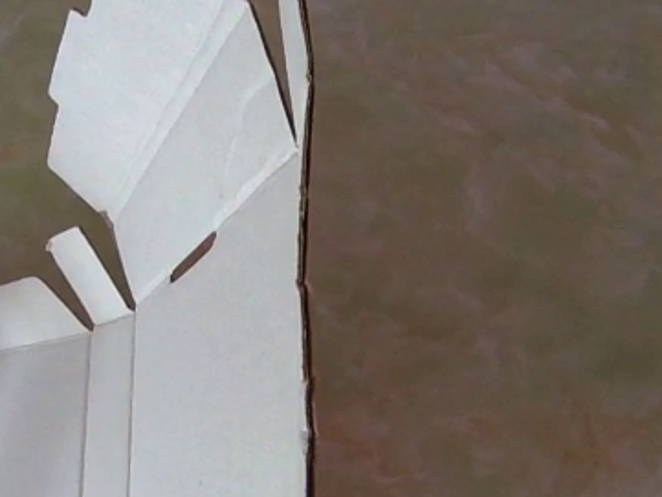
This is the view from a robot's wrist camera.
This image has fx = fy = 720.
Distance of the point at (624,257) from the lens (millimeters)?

Somewhere near 362 mm.

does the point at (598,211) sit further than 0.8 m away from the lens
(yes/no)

no

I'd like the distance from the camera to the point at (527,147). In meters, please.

0.394 m.

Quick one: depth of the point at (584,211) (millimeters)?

The depth is 374 mm.

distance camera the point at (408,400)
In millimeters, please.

The depth is 336 mm.

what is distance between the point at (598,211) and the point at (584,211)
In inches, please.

Roughly 0.3 in.

